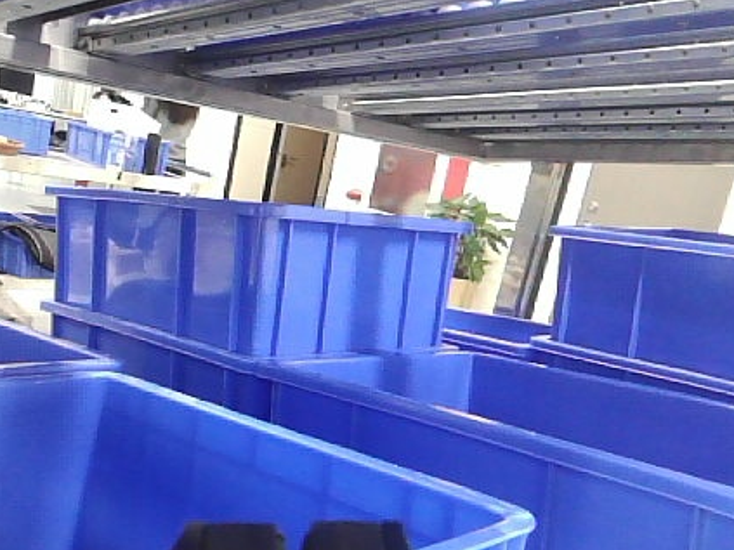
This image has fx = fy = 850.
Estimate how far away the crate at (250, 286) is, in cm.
85.0
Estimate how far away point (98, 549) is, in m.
0.672
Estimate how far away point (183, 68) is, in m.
1.124
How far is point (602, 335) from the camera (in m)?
1.065
